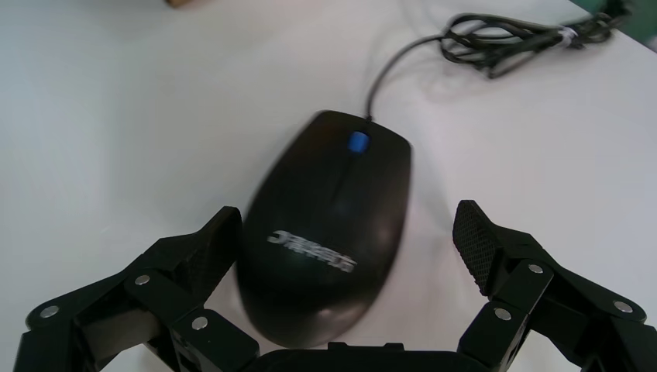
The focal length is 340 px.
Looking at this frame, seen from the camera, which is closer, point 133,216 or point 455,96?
point 133,216

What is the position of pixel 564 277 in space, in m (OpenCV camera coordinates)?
(0.068, 0.026, 0.097)

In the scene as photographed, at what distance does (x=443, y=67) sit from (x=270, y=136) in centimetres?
14.4

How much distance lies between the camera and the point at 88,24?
0.722 feet

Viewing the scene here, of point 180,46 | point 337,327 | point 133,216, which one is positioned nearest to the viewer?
point 337,327

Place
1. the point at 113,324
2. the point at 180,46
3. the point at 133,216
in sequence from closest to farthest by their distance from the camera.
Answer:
the point at 113,324 → the point at 133,216 → the point at 180,46

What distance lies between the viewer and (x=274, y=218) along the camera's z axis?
0.447 ft

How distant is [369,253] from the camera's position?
13.2cm

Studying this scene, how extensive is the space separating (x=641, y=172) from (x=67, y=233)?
1.171 ft

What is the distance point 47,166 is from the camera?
17.6 centimetres

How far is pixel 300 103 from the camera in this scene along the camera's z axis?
0.22m

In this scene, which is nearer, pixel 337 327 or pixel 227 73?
pixel 337 327

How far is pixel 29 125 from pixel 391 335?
0.22m

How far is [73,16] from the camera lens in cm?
22.0

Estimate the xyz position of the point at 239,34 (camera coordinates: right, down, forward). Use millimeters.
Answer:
(-65, -109, 237)

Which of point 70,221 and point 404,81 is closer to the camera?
point 70,221

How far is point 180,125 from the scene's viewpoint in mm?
198

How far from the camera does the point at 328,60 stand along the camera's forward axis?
239 mm

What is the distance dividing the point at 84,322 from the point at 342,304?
0.263 feet

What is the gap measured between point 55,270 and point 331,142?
14.1 cm

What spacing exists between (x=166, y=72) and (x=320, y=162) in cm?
13.4

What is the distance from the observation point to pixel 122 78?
20.6 cm

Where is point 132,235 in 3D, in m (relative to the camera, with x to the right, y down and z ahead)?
(-0.099, 0.023, 0.167)
